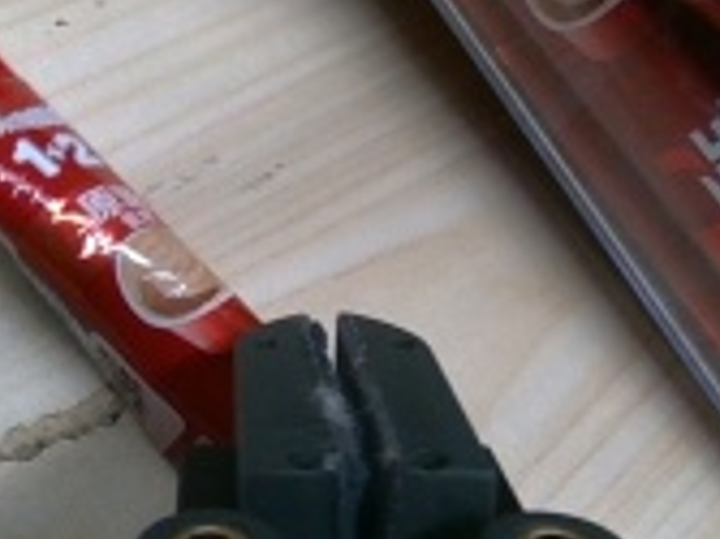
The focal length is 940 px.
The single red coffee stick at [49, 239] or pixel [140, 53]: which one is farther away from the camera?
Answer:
Pixel [140, 53]
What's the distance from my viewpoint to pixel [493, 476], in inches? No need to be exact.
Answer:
3 in
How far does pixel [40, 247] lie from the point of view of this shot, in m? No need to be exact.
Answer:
0.10 m
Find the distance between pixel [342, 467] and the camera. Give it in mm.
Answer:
78 mm
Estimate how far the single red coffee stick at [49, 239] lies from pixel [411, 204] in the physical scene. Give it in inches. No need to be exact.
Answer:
3 in
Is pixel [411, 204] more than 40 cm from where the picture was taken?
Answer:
No
